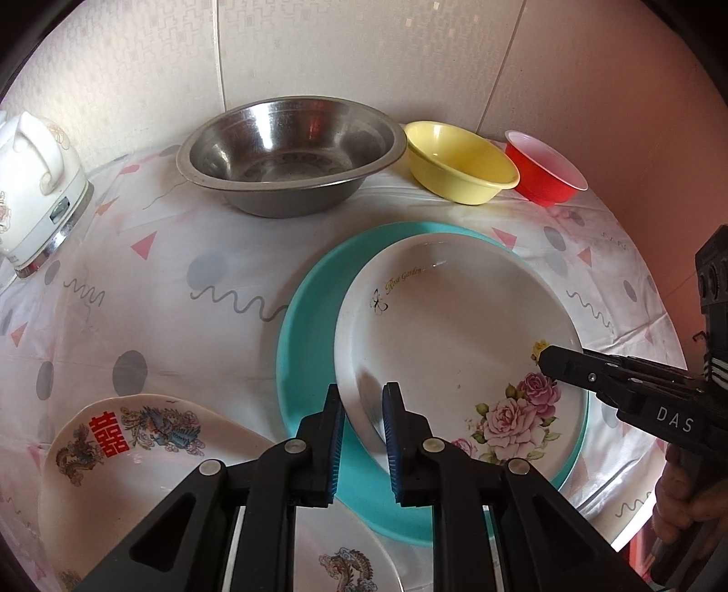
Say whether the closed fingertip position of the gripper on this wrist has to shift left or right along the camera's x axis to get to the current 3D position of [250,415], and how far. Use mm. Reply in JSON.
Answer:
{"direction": "left", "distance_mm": 54}

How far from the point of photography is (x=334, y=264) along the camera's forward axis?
0.16 meters

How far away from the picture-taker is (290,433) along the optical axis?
0.12 metres

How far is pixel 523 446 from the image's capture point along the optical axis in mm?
124

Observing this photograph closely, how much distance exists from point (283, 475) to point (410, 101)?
0.43 meters

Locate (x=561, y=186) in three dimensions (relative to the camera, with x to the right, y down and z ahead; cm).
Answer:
(20.7, -13.6, 21.0)

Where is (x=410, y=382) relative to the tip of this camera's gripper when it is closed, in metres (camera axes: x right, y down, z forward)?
(0.025, -0.002, 0.007)

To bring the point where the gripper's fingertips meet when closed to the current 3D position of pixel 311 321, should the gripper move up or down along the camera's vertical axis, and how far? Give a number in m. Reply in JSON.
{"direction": "up", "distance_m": 0.032}

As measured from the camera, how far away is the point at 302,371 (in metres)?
0.13

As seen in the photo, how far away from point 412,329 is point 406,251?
1.68 inches

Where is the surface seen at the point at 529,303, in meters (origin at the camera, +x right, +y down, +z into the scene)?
(0.108, -0.009, 0.157)

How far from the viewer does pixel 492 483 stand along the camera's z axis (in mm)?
62

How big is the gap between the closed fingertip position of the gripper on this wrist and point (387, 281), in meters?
0.06

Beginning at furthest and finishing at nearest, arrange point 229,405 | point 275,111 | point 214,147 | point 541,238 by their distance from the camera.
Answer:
point 541,238, point 275,111, point 214,147, point 229,405

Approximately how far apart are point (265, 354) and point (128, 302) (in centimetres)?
11.2

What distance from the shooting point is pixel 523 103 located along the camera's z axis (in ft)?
1.01

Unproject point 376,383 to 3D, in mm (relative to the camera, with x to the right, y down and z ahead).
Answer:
(7, 31, 128)

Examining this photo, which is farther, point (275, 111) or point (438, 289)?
point (275, 111)

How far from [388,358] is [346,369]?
0.03m

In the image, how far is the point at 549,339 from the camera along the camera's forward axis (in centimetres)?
14.8

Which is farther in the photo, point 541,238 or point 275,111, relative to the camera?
point 541,238

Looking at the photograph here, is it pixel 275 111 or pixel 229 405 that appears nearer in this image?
pixel 229 405

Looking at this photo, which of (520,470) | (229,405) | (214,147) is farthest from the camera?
(214,147)

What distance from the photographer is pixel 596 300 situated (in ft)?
0.65

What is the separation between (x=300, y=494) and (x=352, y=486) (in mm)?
55

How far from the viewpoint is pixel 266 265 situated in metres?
0.17

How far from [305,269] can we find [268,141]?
14.9cm
